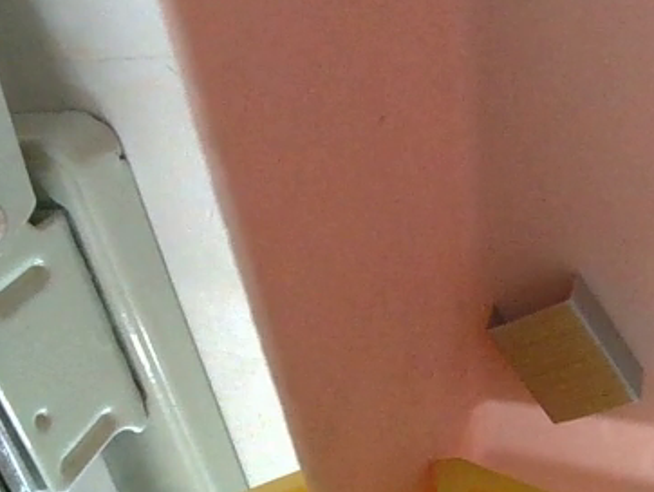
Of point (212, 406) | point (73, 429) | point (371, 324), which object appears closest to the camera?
point (371, 324)

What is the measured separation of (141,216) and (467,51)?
5.8 centimetres

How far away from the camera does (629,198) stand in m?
0.08

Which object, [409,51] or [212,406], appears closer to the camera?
[409,51]

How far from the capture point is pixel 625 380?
80mm

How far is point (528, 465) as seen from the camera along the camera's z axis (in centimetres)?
9.8

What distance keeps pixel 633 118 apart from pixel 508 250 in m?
0.02

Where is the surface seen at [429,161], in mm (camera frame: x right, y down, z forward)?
(10, -8, 70)

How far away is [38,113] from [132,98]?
17 millimetres

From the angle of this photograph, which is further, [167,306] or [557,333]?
[167,306]

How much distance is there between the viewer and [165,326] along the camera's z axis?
0.12 m

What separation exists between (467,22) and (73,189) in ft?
0.20

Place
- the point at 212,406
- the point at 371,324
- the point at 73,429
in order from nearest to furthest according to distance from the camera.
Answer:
1. the point at 371,324
2. the point at 73,429
3. the point at 212,406

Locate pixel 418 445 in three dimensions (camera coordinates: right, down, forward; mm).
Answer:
(10, 21, 76)

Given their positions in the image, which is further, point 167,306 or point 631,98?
point 167,306

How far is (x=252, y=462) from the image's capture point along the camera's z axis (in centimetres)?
13.1

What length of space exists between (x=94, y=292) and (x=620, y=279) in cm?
7.4

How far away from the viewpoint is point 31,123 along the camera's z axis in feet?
0.33

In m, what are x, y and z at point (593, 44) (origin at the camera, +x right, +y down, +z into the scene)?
(0.027, -0.020, 0.069)

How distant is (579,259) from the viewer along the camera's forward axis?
0.266ft

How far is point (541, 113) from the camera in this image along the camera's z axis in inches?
2.94

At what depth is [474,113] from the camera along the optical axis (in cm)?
7.7
